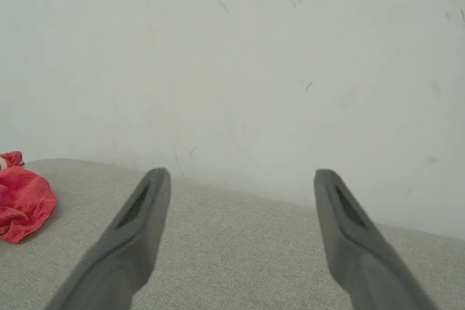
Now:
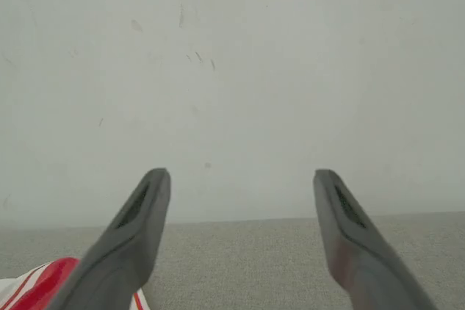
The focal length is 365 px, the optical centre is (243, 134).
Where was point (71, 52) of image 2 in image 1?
out of view
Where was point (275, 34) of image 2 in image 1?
out of view
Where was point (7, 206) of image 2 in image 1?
[192, 155]
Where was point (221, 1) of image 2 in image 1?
out of view
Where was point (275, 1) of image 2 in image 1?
out of view
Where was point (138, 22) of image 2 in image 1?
out of view
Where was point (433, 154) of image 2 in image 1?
out of view
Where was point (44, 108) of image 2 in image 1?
[248, 61]
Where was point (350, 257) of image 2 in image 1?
on the gripper
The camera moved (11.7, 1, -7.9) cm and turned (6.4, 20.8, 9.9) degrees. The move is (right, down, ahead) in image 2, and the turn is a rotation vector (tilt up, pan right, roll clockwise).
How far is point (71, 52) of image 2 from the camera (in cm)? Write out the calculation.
Match in image 1: out of view, so can't triangulate
Depth by eye ≈ 50.3 cm
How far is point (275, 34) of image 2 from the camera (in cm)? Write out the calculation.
Match in image 1: out of view, so can't triangulate
Depth by eye ≈ 47.5 cm
